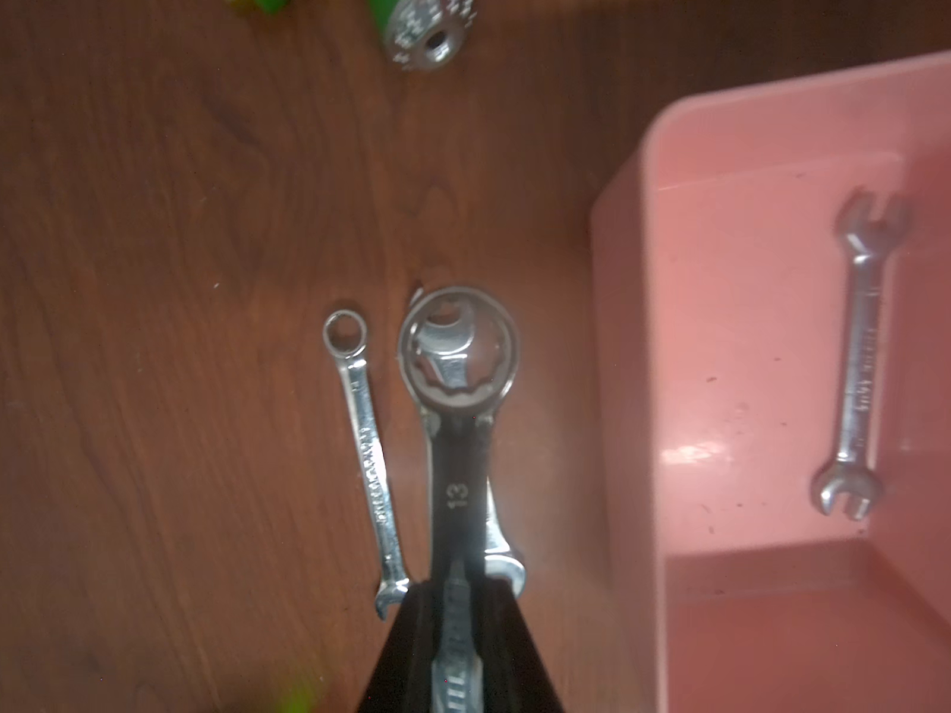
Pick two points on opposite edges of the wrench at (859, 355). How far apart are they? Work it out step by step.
Actual size ≈ 12.9 cm
Opposite edges: (846, 494), (873, 221)
Size in pixels = √((873 - 846)² + (494 - 221)²) = 274 px
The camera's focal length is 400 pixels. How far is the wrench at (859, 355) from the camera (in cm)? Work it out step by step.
Depth = focal length × actual size / size in pixels = 400 × 12.9 / 274 = 18.8 cm
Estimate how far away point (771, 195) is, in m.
0.183
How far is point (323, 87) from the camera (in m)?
0.185
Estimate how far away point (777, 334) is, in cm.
19.7
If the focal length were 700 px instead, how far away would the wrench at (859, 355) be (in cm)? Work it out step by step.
Depth = focal length × actual size / size in pixels = 700 × 12.9 / 274 = 33.0 cm
